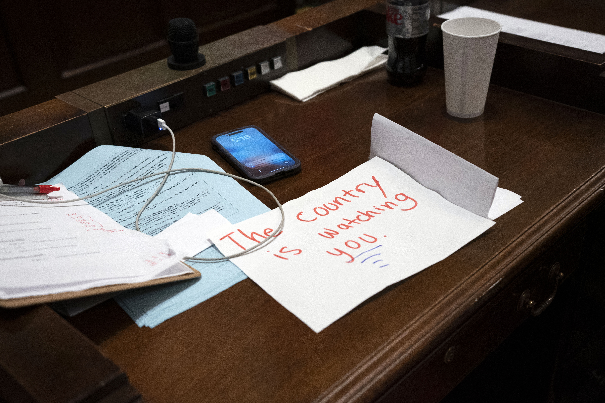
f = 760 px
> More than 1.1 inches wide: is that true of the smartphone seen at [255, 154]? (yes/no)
yes
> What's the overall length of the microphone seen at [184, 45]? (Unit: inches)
3.1 inches
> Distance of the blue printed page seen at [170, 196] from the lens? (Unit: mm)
1012 millimeters
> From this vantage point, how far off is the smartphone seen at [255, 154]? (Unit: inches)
42.2 inches
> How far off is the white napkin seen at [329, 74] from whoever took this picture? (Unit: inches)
50.6 inches
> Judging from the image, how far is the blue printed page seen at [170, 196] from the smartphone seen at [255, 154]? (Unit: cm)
13.8 centimeters
